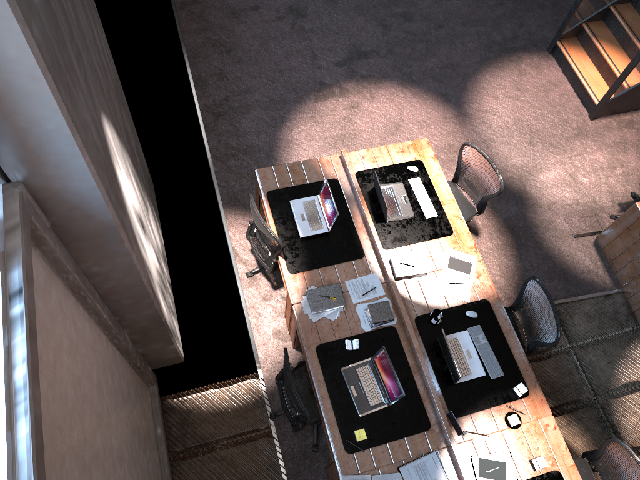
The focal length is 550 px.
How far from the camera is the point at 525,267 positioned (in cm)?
574

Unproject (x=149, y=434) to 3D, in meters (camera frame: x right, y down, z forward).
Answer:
(-1.31, 1.50, 4.28)

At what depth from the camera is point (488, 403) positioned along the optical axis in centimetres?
431

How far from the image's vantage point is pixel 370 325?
4.51 meters

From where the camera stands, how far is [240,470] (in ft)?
15.1

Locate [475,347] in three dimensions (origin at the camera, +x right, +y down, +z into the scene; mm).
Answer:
(1268, 876, 4506)

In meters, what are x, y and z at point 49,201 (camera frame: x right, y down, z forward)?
(-1.15, -0.16, 2.36)

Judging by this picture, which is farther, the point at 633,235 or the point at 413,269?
the point at 633,235

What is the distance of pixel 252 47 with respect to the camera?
682 cm

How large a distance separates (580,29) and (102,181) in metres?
6.70

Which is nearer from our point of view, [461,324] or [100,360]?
[100,360]

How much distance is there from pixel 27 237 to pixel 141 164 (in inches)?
106

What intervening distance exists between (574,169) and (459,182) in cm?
178

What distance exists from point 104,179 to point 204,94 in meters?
4.17

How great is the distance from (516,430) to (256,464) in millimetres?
2119

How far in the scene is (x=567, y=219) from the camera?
604 cm

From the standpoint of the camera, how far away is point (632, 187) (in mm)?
6340

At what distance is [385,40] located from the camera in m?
7.09

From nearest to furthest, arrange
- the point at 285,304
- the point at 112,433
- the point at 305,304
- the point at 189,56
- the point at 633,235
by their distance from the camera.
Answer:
the point at 112,433
the point at 305,304
the point at 285,304
the point at 633,235
the point at 189,56

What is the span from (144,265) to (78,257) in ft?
1.74

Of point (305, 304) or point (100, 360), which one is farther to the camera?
point (305, 304)

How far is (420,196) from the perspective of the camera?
5.12 meters

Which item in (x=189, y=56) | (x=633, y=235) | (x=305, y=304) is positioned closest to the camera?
(x=305, y=304)
